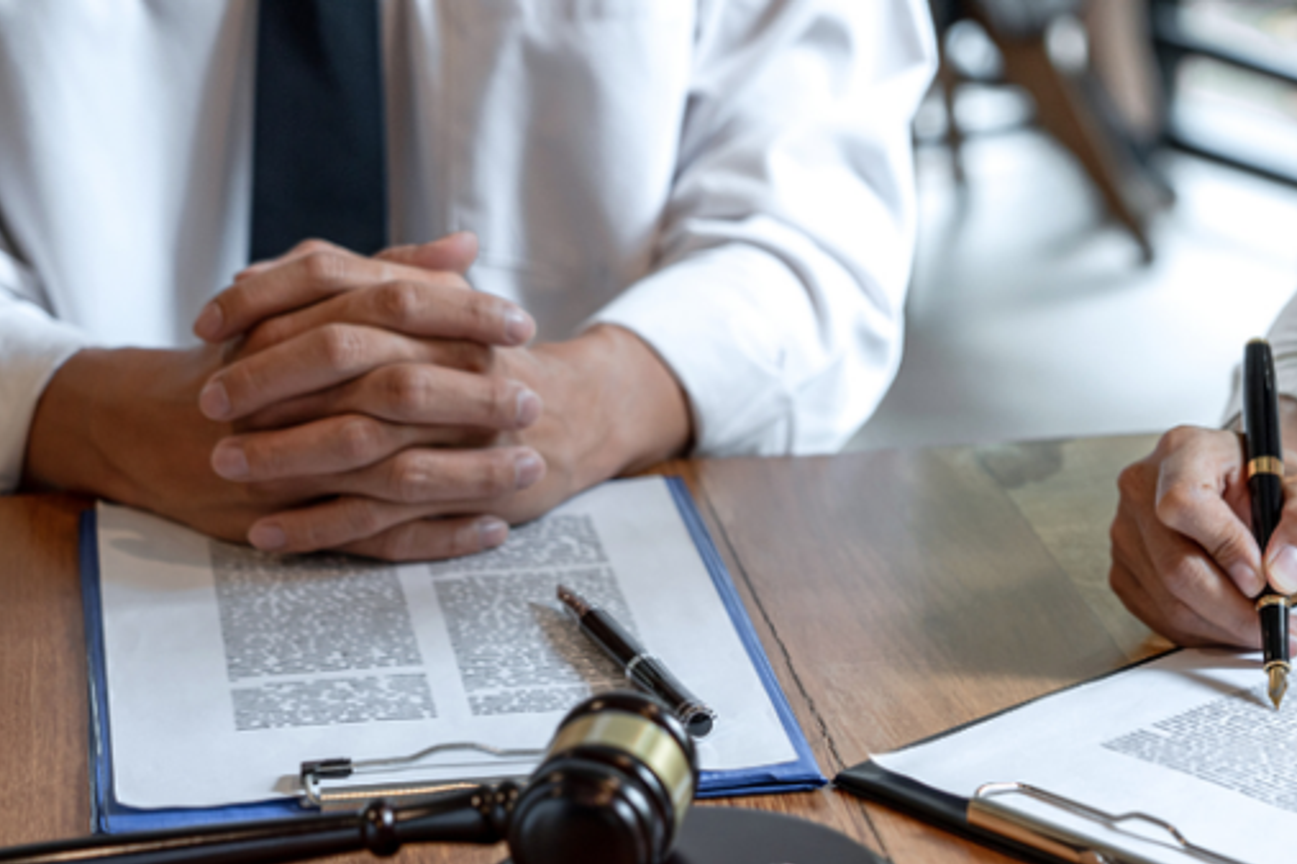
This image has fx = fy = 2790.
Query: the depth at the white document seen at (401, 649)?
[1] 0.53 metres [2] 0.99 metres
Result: [2]
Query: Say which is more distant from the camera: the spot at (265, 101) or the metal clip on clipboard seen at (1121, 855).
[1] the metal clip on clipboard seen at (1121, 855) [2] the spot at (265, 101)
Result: [2]
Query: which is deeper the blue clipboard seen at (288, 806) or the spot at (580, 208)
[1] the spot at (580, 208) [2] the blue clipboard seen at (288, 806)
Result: [1]
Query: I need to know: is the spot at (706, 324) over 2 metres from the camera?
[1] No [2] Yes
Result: [1]
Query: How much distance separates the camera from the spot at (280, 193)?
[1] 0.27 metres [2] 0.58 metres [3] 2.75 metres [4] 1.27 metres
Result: [4]
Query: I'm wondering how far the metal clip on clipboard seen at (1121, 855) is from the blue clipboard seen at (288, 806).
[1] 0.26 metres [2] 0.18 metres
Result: [1]
